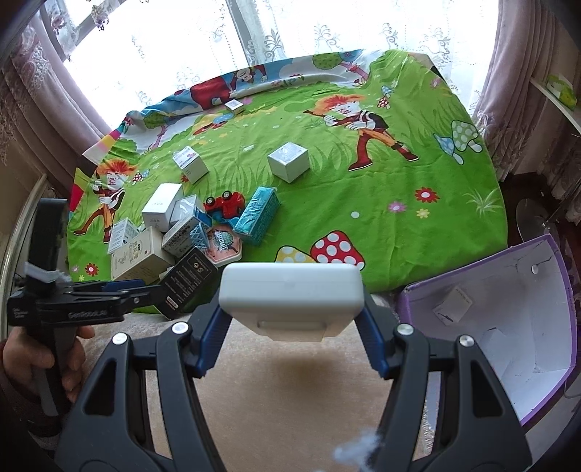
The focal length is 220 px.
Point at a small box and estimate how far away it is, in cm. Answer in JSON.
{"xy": [289, 161], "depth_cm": 29.5}
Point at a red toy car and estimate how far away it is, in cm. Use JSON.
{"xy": [231, 203], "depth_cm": 28.6}
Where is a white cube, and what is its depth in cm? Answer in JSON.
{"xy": [188, 159], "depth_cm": 35.0}
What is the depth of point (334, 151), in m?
0.339
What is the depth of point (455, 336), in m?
0.229
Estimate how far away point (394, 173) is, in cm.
29.3
